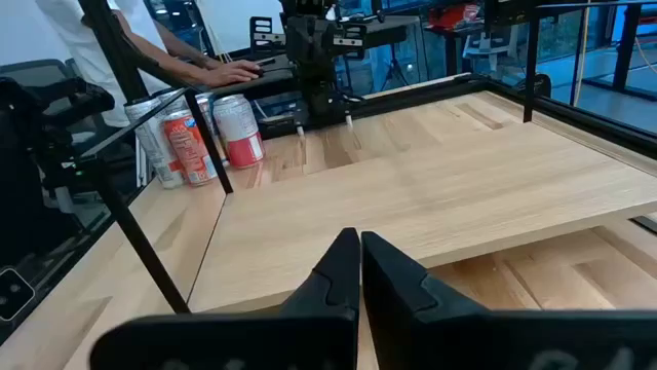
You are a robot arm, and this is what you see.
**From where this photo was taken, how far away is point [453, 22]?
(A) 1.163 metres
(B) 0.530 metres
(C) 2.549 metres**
C

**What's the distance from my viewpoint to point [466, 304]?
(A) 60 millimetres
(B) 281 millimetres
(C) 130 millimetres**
A

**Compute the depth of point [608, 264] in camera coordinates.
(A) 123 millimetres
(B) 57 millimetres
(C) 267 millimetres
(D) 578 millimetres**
C

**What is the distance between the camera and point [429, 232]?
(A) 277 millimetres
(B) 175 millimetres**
A

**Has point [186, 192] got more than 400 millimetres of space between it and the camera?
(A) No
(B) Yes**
B

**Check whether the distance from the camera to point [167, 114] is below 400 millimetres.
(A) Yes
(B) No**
B

